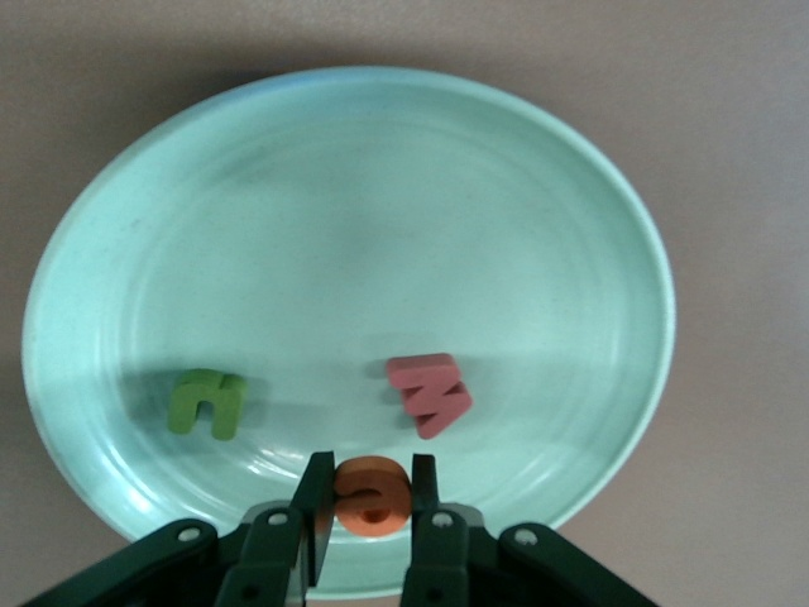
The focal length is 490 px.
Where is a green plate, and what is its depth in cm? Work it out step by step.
Position in the image: (545, 191)
Endpoints: (28, 305), (673, 296)
Apparent size = sqrt((673 - 28)^2 + (305 - 296)^2) = 645 px
True size: about 18.2 cm
Depth = focal length * true size / apparent size = 490 * 18.2 / 645 = 13.8 cm
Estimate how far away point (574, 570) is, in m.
0.098
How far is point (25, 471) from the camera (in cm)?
18.2
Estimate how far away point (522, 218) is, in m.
0.156
